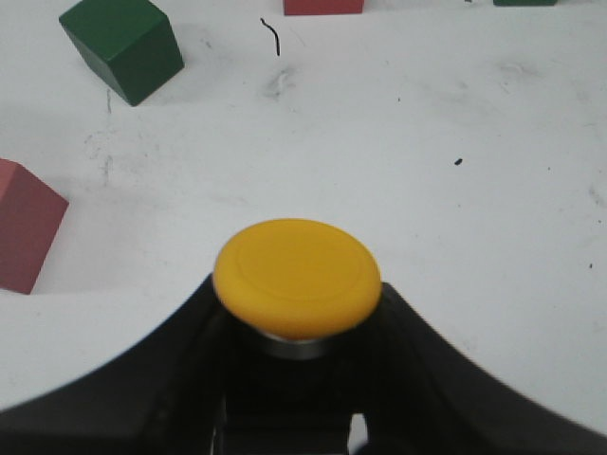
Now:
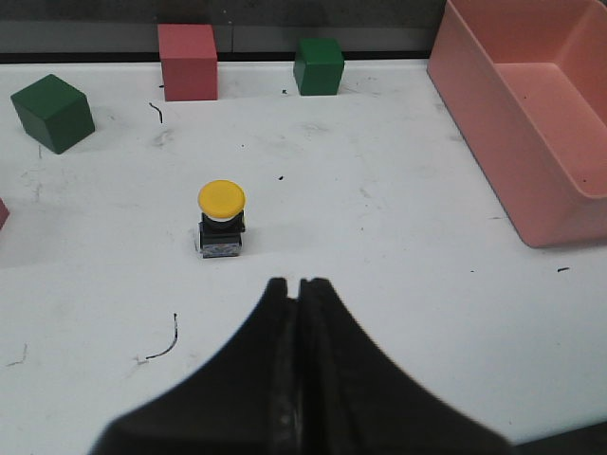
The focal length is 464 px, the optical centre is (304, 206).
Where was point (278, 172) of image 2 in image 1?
[454, 153]
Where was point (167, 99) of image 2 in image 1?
[287, 11]
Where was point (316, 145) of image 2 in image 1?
[518, 102]
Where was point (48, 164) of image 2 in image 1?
[120, 123]
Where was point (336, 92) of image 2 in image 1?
[553, 1]
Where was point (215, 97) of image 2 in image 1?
[359, 8]
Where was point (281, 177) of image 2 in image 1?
[459, 161]
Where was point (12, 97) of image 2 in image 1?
[62, 19]
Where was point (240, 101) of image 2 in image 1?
[397, 17]
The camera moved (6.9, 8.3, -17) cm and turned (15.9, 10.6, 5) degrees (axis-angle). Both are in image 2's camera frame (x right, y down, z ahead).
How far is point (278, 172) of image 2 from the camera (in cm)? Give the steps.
Match in image 1: (454, 153)
Lens distortion: small
Without the rotation = (454, 153) rotated by (-15.9, -10.6, -5) degrees = (364, 274)
Disparity in y = 274 − 172 = 102 px
Pixels from centre = 274 − 206 = 68 px
Depth = (focal length × move down − pixels from centre × move ahead) / disparity = (464 × 8.3 − 68 × (-17)) / 102 = (3851.2 − (-1156)) / 102 = 5007.2 / 102 = 49.1 cm
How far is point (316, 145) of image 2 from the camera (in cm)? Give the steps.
Match in image 1: (518, 102)
Lens distortion: small
Without the rotation = (518, 102) rotated by (-15.9, -10.6, -5) degrees = (413, 222)
Disparity in x = 413 − 316 = 97 px
Pixels from centre = 413 − 304 = 109 px
Depth = (focal length × move right − pixels from centre × move ahead) / disparity = (464 × 6.9 − 109 × (-17)) / 97 = (3201.6 − (-1853)) / 97 = 5054.6 / 97 = 52.1 cm
